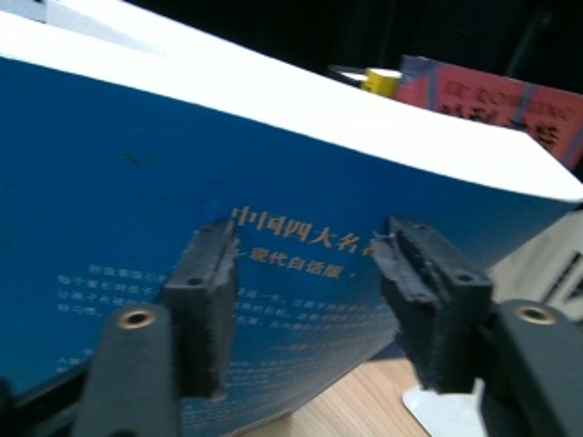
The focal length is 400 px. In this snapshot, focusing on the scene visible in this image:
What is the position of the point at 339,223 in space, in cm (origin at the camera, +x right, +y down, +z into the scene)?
(1.5, 0.1, 12.2)

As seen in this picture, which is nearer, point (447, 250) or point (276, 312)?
point (447, 250)

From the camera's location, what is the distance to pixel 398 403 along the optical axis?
1.029ft

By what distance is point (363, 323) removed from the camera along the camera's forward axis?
163mm

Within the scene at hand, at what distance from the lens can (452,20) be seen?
1305mm

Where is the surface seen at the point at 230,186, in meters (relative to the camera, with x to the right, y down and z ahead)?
(-0.017, -0.009, 0.109)

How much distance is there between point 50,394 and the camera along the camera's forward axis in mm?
61

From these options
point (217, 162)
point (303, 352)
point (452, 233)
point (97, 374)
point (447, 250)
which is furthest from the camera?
point (303, 352)

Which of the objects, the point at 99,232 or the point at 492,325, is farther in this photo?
the point at 99,232

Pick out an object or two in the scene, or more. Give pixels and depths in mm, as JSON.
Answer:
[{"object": "red book", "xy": [511, 110], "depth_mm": 292}, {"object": "blue cover", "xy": [71, 182], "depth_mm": 102}]

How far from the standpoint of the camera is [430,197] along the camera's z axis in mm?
118

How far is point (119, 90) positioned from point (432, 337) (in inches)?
3.38

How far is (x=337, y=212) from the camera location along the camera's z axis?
121 mm

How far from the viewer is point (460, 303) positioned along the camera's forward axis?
72 millimetres

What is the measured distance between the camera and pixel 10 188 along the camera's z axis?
100 mm

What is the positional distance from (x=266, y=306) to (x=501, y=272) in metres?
0.318

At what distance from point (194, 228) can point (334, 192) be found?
4.2cm

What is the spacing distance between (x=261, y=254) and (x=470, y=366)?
69 mm
